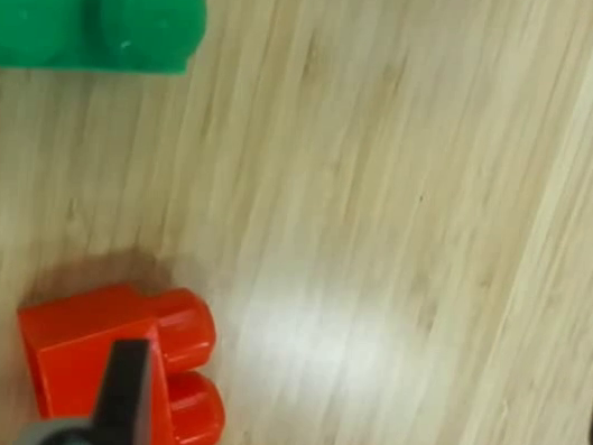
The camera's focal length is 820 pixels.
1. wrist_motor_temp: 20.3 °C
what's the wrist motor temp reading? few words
20.3 °C
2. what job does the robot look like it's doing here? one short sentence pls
It seems to be picking up or moving toy building blocks on a wooden surface.
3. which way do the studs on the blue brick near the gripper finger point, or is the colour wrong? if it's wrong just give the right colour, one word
Red
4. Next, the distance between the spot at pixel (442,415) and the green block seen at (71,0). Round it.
Best guess: 10 inches.
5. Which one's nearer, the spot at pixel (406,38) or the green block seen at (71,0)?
Going with the green block seen at (71,0).
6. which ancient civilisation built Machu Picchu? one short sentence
Machu Picchu was built by the Inca.
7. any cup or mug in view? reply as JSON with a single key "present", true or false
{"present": false}
